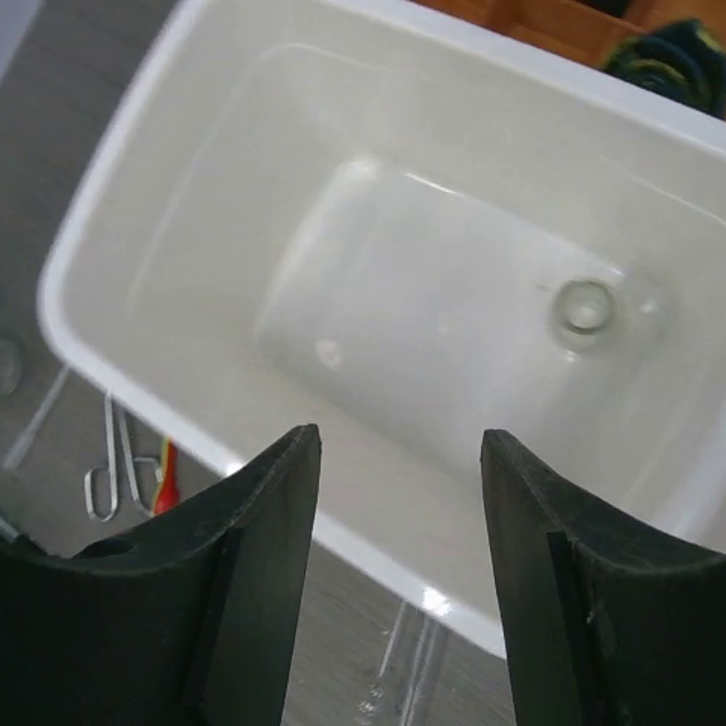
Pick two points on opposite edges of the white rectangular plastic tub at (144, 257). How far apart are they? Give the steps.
Actual size ≈ 23.4 cm
Opposite edges: (329, 549), (553, 56)
Apparent size = √((553 − 329)² + (549 − 56)²) = 542 px
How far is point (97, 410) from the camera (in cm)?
51.0
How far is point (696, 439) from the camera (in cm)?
23.5
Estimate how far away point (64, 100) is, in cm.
55.1
